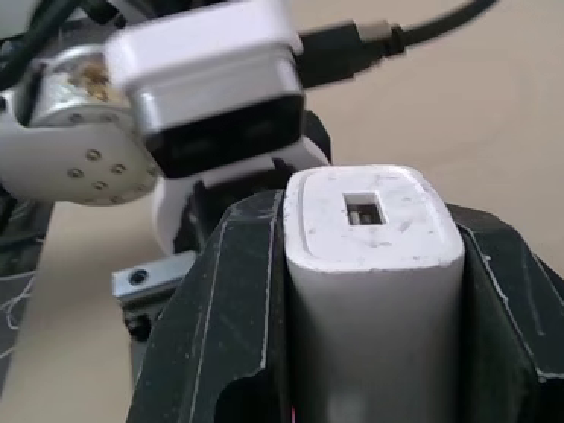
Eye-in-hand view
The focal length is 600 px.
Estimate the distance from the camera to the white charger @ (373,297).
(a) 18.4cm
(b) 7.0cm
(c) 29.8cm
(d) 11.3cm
b
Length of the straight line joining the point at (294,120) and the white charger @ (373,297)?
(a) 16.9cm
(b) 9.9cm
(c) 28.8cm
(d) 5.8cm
b
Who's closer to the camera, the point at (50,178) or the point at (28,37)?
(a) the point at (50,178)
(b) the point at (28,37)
b
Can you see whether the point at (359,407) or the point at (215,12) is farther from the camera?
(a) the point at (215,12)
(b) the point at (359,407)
a
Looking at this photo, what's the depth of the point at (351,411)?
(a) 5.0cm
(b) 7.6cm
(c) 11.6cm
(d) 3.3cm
b
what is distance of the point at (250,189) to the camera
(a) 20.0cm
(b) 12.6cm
a
